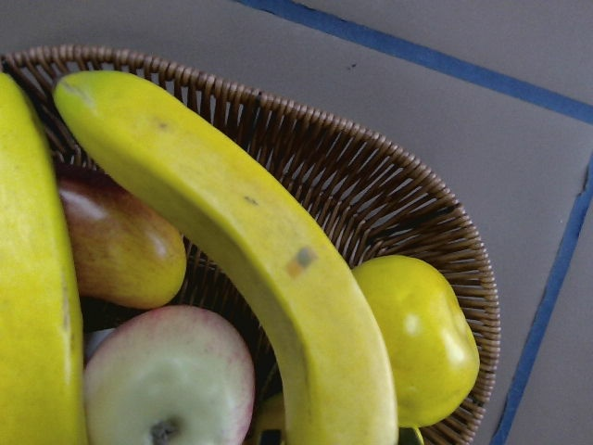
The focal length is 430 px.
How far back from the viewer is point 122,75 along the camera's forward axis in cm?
14.0

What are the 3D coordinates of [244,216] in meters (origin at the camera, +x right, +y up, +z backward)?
(-0.016, 0.001, -0.129)

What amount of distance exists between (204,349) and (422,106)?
0.174 metres

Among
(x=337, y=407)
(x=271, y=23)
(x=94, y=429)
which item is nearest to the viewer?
(x=337, y=407)

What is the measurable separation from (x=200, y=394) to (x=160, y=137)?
0.102m

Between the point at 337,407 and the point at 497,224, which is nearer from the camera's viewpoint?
the point at 337,407

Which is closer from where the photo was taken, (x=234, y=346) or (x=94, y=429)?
(x=94, y=429)

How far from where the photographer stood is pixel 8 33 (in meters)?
0.220

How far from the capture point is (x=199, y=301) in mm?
233

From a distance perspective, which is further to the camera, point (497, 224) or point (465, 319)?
point (497, 224)

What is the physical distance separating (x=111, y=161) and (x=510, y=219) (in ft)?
0.729

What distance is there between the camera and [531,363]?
0.878 ft

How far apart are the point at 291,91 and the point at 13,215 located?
0.491 feet

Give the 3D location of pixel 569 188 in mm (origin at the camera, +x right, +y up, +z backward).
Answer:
(163, 19, -257)

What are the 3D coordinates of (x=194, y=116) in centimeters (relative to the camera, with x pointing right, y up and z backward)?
(-3.4, 3.4, -14.0)

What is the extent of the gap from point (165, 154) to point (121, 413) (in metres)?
0.103

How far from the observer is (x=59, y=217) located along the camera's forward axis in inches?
5.77

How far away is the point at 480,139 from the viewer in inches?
9.79

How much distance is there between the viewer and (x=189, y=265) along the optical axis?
230 mm

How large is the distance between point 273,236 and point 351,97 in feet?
0.450

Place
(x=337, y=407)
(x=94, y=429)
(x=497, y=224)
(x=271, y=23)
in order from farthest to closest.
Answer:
(x=497, y=224) → (x=271, y=23) → (x=94, y=429) → (x=337, y=407)

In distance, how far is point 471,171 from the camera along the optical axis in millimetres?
250

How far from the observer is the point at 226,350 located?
186 mm
